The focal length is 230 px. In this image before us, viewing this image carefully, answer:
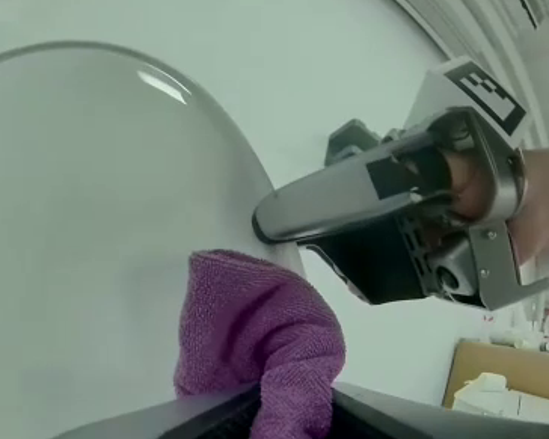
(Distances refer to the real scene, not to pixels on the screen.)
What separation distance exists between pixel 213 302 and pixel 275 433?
0.063 metres

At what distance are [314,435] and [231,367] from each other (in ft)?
0.174

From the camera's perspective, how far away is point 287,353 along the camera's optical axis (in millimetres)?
87

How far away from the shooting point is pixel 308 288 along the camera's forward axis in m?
0.104

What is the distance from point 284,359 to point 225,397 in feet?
0.098

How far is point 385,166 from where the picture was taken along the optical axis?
93mm

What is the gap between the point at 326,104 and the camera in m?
0.608

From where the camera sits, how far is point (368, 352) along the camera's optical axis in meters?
0.499

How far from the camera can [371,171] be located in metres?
0.097

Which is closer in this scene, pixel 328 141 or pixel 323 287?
pixel 323 287

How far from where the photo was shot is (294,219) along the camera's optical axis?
0.116m

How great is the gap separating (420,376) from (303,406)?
85.9cm

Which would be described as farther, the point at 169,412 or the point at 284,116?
the point at 284,116

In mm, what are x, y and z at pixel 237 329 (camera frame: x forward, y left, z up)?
(101, 19, -53)

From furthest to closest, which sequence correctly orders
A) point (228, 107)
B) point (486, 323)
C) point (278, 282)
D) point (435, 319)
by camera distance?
point (486, 323)
point (435, 319)
point (228, 107)
point (278, 282)

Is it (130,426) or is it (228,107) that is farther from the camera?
(228,107)

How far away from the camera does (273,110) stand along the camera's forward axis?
52.3 cm

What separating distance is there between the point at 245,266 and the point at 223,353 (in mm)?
46

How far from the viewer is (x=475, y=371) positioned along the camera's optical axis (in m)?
0.593

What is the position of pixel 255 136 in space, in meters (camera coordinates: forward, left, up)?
(0.485, 0.040, 0.175)

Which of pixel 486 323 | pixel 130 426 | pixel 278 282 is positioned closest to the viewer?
pixel 130 426

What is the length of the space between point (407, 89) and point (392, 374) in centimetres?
112.3

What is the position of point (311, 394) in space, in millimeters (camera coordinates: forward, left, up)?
(70, -14, -66)
